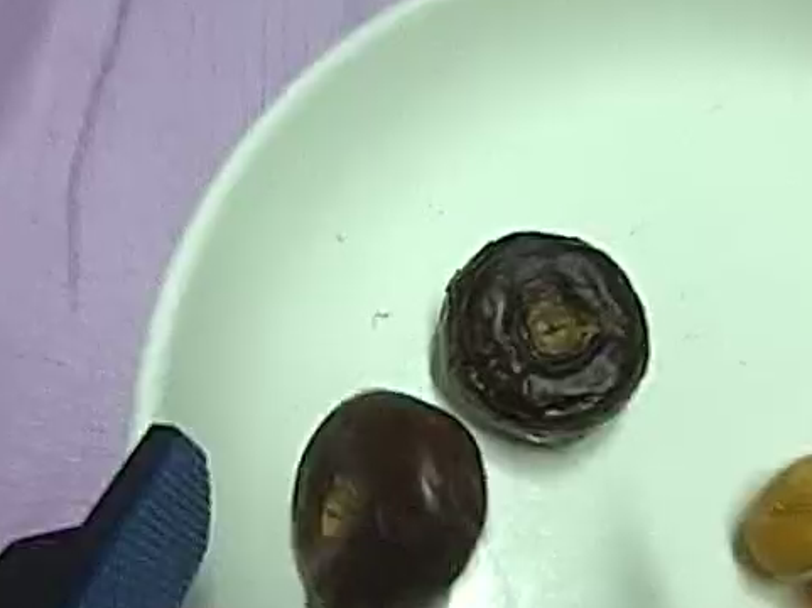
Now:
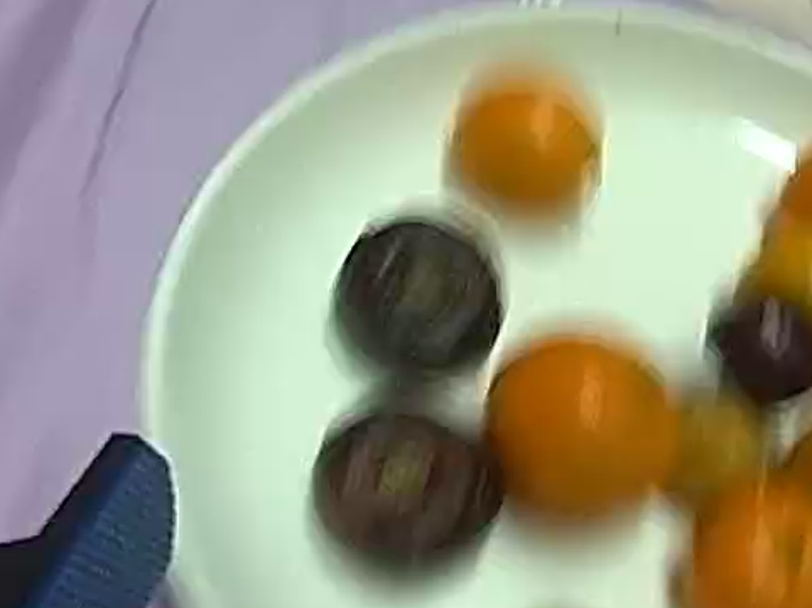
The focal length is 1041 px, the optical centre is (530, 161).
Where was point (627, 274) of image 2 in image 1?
[725, 261]
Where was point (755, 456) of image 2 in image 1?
out of view
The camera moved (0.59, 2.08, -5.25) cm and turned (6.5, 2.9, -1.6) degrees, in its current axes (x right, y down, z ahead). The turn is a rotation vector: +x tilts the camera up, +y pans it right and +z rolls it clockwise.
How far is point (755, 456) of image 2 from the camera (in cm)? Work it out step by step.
In image 1: out of view, so can't triangulate
Depth by eye ~ 22.7 cm
